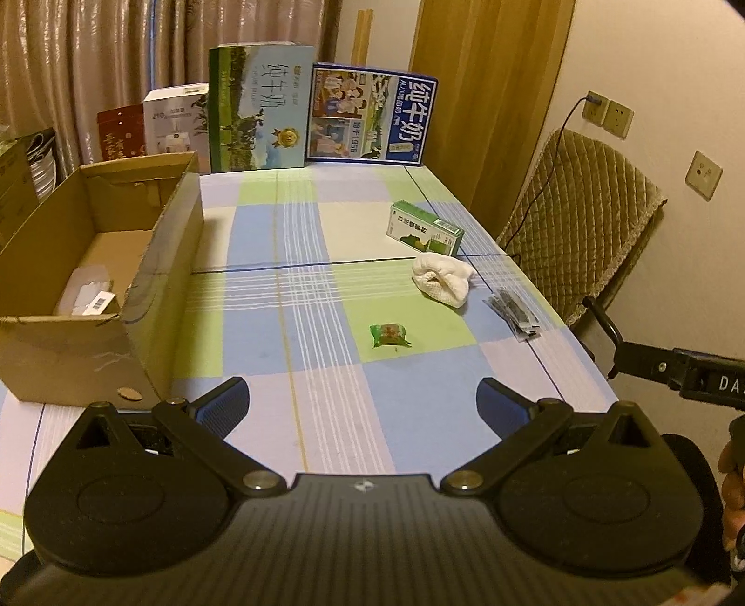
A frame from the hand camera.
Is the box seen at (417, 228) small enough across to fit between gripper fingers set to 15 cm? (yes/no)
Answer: yes
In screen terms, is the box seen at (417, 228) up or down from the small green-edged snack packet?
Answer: up
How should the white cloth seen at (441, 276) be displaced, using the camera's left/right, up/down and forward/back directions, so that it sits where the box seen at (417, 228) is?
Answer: left: 1.7 cm, up: 7.8 cm, forward: 8.0 cm
